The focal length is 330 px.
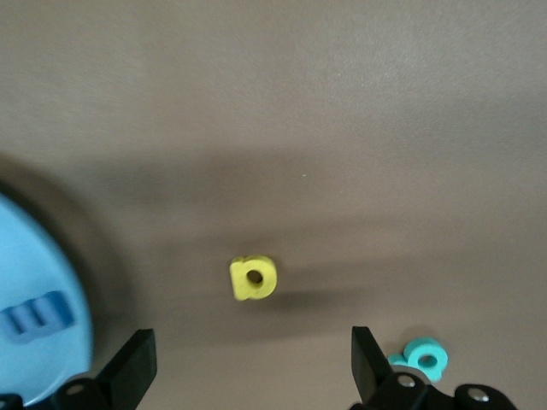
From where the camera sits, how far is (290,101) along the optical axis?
16.9 centimetres

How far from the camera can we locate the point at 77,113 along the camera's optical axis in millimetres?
173

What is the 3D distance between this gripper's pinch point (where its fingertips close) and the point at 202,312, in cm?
5.1

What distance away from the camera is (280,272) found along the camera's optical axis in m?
0.194

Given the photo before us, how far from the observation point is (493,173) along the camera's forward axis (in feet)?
0.577

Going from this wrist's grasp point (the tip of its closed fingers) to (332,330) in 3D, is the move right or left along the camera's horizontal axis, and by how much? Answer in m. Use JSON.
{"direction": "right", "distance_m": 0.045}

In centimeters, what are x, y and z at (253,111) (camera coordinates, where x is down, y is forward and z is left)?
(-5.0, 17.1, 1.2)

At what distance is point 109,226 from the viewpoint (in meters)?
0.188

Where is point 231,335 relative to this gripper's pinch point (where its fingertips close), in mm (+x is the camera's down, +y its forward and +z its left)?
(17, 41, 18)

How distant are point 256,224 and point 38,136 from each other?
0.127 meters

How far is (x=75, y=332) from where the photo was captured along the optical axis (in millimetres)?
197

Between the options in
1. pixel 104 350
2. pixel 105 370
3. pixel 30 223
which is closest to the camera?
pixel 105 370

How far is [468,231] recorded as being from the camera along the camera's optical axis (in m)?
0.185

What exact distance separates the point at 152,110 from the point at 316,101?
0.085m

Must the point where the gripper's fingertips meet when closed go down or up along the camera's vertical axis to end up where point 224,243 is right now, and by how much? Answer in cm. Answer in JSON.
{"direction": "up", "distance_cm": 4.2}

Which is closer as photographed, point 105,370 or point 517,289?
point 105,370

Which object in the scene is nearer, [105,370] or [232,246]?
[105,370]

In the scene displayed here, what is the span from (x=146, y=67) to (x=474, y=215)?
19.2 centimetres

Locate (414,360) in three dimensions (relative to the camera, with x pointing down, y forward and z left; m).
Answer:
(0.092, 0.201, -0.084)

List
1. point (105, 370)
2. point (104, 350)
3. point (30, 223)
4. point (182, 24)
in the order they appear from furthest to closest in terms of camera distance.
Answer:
point (104, 350), point (30, 223), point (182, 24), point (105, 370)

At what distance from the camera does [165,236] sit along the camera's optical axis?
0.190 metres

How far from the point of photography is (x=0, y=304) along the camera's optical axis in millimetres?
198

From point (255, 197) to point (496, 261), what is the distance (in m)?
0.143

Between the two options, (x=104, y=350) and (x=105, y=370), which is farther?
(x=104, y=350)

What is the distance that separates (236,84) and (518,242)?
17.8cm

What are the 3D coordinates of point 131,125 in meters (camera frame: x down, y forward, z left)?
(-0.044, 0.174, 0.077)

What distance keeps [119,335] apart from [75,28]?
17.5 cm
